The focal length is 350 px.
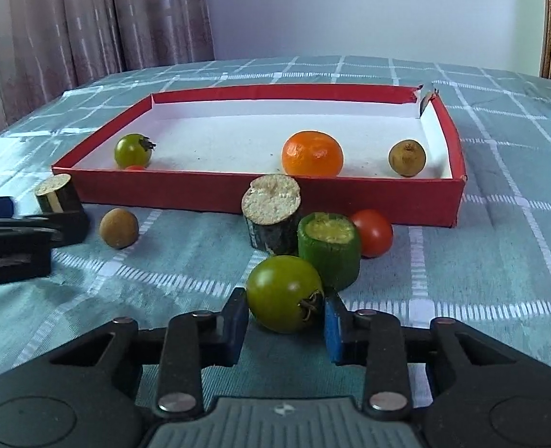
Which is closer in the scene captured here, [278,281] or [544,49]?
[278,281]

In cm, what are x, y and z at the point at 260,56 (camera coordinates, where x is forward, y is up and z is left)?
(126.7, 63.8, 6.1)

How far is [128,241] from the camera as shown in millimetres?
221

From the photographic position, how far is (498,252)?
0.186 meters

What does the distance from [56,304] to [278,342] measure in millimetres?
134

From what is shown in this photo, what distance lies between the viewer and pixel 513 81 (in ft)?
1.611

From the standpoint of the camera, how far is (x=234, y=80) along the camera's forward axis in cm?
52.8

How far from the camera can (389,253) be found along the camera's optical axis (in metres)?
0.200

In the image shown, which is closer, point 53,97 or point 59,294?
point 59,294

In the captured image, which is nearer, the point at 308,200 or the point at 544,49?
the point at 308,200

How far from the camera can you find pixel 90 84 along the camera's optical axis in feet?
2.318

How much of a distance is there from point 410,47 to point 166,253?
1081 millimetres

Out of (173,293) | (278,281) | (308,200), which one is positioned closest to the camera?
(278,281)

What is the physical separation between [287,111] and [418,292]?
0.263 metres

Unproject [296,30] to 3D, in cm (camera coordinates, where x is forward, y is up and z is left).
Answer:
(114.1, 68.2, -7.1)

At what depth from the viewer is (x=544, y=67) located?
70.7 cm

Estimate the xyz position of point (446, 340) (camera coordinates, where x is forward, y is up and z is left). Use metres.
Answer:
(0.077, -0.028, -0.041)

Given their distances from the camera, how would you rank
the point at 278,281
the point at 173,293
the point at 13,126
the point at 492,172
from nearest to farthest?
1. the point at 278,281
2. the point at 173,293
3. the point at 492,172
4. the point at 13,126

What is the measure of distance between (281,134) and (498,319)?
253mm

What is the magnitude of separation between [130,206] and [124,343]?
0.203m

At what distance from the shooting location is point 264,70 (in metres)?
0.578

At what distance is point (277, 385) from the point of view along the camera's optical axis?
139 mm

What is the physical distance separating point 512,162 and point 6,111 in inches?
41.83
